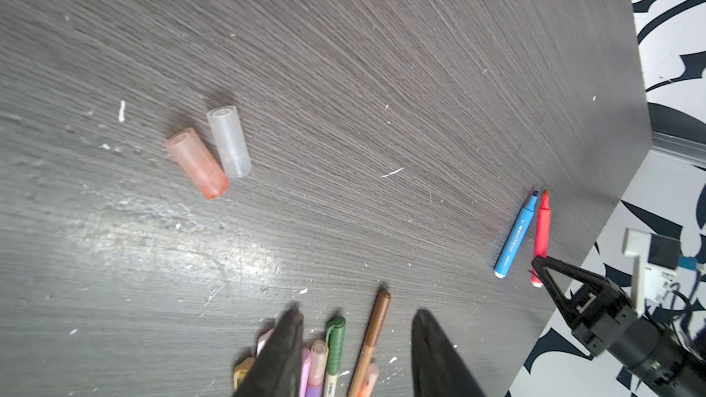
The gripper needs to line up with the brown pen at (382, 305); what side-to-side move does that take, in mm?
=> 30 mm to the right
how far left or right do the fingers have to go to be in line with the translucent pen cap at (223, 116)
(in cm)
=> 6.7 cm to the left
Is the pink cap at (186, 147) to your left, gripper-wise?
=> Yep
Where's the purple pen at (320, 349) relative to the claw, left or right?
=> Left
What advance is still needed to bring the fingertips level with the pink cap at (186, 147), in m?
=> 0.082 m
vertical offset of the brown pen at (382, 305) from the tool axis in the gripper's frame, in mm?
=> 174 mm down
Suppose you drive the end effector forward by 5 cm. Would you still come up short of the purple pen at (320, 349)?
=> Yep
